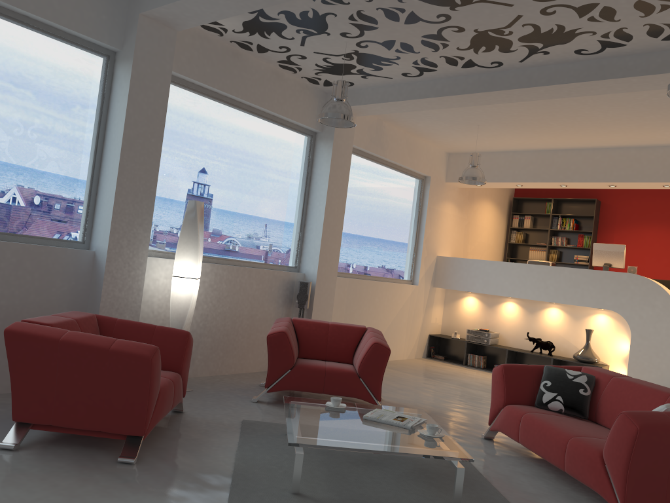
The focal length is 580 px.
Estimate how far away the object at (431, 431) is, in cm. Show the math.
Opposite edges: (417, 431), (443, 430)
Real size ~ 16.9 cm
Size in the image = sqrt((443 - 417)**2 + (431 - 430)**2) = 26 px
Distance = focal length * real size / size in the image = 580 * 16.9 / 26 = 377.0 cm
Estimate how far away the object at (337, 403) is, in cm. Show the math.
Opposite edges: (325, 405), (346, 405)
Real size ~ 15.1 cm
Size in the image = 346 - 325 = 21 px
Distance = focal length * real size / size in the image = 580 * 15.1 / 21 = 417.0 cm
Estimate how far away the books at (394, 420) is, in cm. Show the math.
Opposite edges: (367, 412), (420, 424)
Real size ~ 37.8 cm
Size in the image = sqrt((420 - 367)**2 + (424 - 412)**2) = 54 px
Distance = focal length * real size / size in the image = 580 * 37.8 / 54 = 406.0 cm
